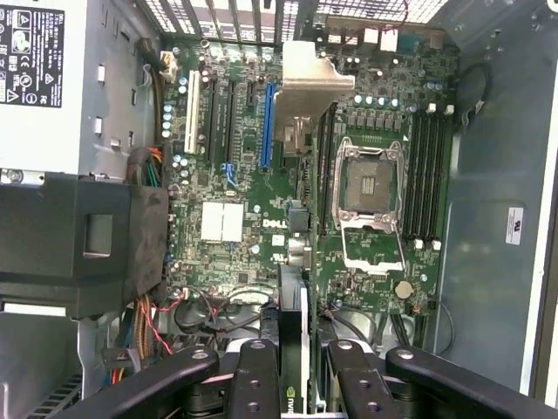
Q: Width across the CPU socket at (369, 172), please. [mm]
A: ~77 mm.
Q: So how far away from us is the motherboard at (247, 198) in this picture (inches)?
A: ~14.9 in.
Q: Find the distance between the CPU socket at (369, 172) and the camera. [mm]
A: ~380 mm.
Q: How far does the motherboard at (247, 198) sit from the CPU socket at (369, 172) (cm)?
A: ~13.8 cm.
